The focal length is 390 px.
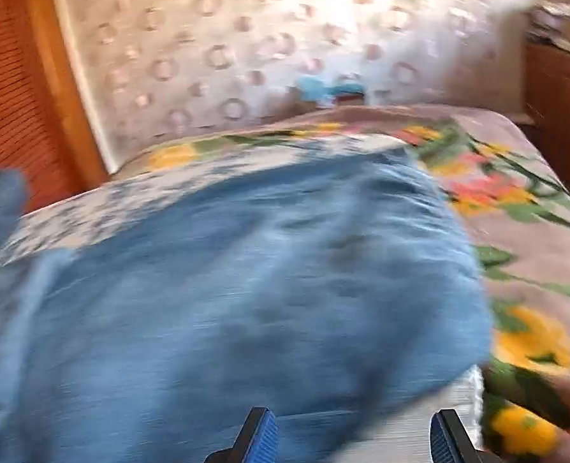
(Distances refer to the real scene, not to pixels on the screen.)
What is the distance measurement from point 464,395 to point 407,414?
26 millimetres

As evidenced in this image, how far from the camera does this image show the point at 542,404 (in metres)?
0.360

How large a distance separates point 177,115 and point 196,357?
2.161 metres

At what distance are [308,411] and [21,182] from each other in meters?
0.531

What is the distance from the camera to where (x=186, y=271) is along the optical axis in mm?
230

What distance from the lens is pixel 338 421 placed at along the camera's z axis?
139 millimetres

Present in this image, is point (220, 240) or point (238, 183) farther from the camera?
point (238, 183)

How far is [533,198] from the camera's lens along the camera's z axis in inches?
28.73

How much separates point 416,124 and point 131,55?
1.615 meters

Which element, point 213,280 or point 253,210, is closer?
point 213,280

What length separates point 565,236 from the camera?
23.73 inches

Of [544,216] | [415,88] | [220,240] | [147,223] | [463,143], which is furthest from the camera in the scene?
[415,88]

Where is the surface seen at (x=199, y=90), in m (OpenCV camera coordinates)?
(-0.473, -0.760, 2.055)

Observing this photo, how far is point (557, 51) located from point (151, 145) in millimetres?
2108

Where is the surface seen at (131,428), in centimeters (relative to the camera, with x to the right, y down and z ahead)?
(-7.0, 7.9, 15.1)

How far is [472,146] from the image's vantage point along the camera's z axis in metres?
0.990

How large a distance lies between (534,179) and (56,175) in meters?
1.440

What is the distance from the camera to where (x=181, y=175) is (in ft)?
1.445

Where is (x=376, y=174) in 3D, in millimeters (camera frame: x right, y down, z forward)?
(66, -44, 297)

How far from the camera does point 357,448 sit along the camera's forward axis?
13.2 centimetres

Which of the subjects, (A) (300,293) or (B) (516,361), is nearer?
(A) (300,293)

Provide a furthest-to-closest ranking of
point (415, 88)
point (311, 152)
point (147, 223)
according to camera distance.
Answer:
point (415, 88) > point (311, 152) > point (147, 223)

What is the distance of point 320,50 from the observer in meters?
1.883
